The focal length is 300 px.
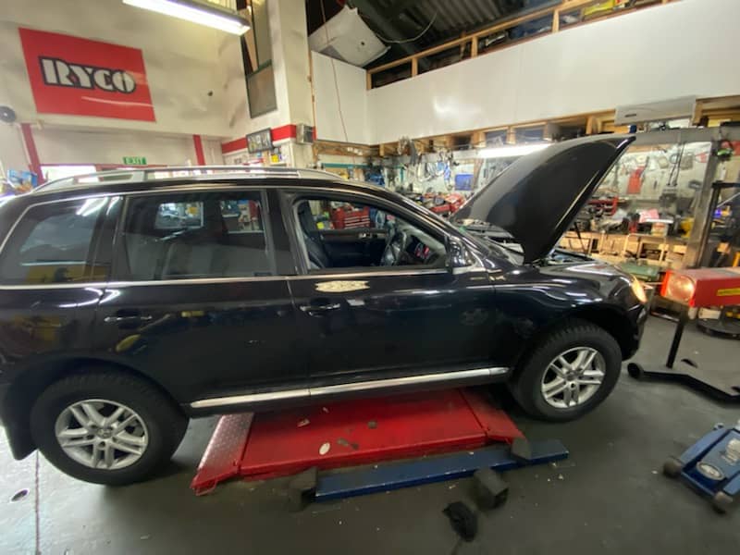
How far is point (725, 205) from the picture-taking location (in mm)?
3395

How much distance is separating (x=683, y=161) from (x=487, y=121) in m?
2.44

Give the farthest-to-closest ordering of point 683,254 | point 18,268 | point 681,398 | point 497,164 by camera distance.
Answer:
point 497,164
point 683,254
point 681,398
point 18,268

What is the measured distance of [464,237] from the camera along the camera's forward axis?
175 centimetres

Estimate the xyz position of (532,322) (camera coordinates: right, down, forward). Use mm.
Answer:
(979, 271, 1787)

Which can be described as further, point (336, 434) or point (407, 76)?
point (407, 76)

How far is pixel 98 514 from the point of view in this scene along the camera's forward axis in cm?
155

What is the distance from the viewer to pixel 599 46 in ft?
11.8

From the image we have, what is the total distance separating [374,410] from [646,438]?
1.76 meters

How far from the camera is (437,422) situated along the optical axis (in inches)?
75.7

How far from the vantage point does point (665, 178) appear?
12.5ft

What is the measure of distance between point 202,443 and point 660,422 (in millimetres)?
3115

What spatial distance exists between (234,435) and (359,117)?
239 inches

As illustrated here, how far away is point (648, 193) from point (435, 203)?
9.36ft

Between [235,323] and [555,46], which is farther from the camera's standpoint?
[555,46]

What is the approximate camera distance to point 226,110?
666cm

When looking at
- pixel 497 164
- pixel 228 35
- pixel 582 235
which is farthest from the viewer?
pixel 228 35

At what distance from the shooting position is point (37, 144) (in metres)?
5.18

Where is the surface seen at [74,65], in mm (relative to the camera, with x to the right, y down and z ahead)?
(-5066, -3639, 5078)

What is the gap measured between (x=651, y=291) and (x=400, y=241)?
330cm

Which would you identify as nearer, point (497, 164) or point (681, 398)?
point (681, 398)

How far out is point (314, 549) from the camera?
137cm

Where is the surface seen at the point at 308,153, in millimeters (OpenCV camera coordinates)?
(-1149, -2325, 5535)
